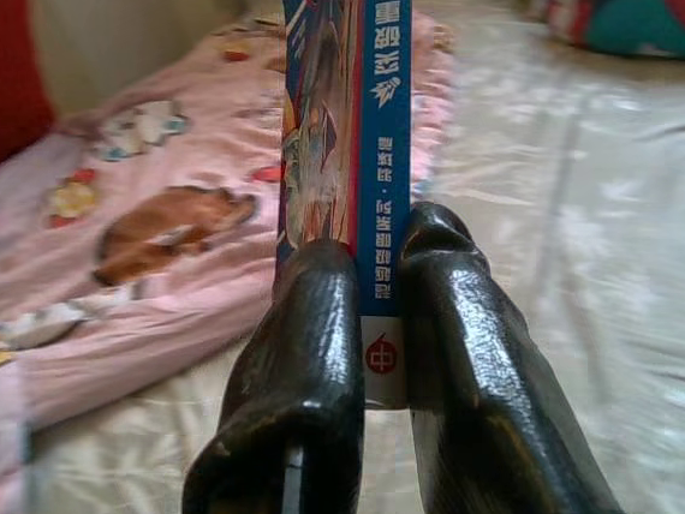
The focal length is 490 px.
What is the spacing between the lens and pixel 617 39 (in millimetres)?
833

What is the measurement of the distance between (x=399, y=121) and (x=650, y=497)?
0.399 m

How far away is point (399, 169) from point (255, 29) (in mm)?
1136

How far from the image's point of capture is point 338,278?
2.78 inches

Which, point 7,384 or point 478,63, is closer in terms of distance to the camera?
point 7,384

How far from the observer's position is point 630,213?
569mm

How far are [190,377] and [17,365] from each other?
0.509 ft

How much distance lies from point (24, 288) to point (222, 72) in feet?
1.883

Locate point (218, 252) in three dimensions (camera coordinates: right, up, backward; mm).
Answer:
(-142, 5, -548)

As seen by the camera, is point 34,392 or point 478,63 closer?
point 34,392

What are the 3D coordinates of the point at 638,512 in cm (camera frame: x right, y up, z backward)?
(21.6, -18.7, -34.5)

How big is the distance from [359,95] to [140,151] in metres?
0.784

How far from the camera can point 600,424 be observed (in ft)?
1.296

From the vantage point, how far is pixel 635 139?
26.57 inches

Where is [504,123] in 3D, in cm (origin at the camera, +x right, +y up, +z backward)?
(25.1, 21.0, -74.7)

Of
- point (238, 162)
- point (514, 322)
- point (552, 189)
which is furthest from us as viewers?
point (238, 162)

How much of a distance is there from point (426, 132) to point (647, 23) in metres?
0.455

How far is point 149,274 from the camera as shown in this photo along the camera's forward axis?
21.94 inches

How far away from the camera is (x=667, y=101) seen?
745mm

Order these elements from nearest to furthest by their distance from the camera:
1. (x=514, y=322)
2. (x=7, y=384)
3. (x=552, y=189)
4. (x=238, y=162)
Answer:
(x=514, y=322) < (x=7, y=384) < (x=552, y=189) < (x=238, y=162)

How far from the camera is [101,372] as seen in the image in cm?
46.0

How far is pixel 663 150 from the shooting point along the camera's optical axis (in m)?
0.646

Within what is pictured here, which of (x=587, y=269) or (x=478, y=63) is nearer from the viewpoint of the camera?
(x=587, y=269)
